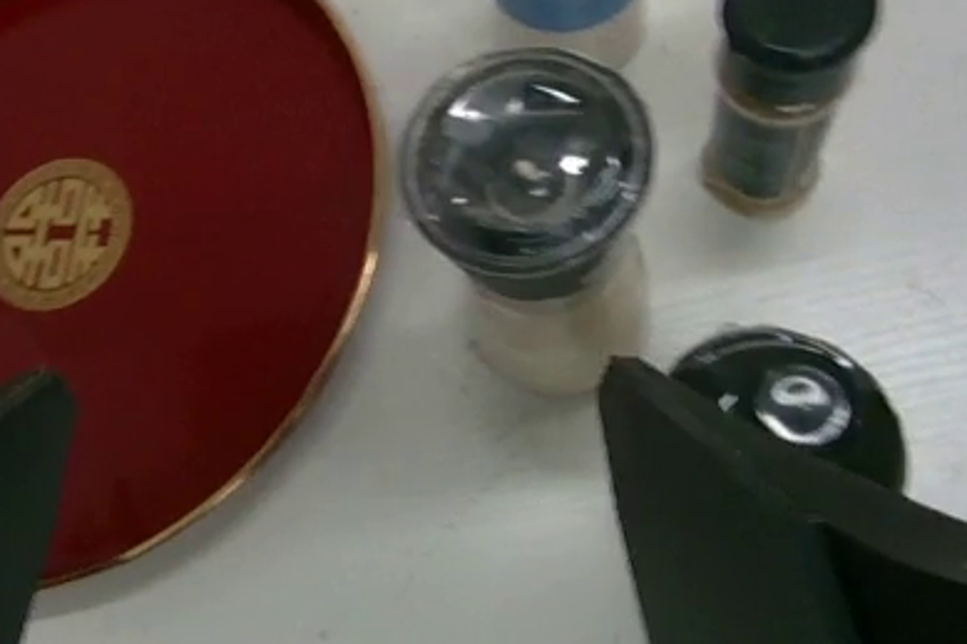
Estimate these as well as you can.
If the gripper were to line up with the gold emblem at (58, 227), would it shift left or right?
The gold emblem at (58, 227)? left.
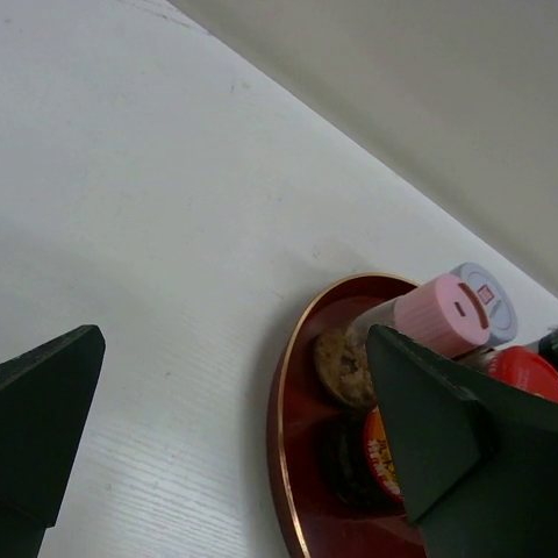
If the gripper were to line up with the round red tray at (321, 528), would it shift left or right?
The round red tray at (321, 528)? right.
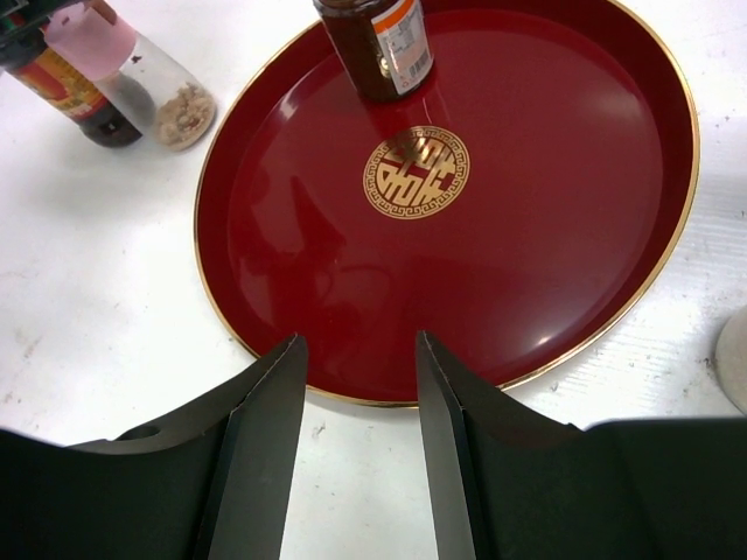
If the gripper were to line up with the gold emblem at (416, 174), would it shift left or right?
The gold emblem at (416, 174)? right.
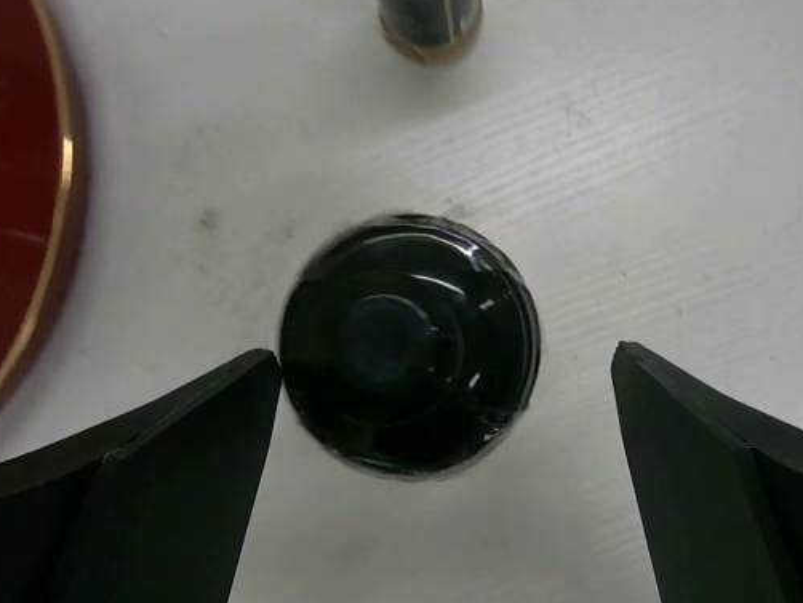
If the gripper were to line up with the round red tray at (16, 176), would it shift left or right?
The round red tray at (16, 176)? left.
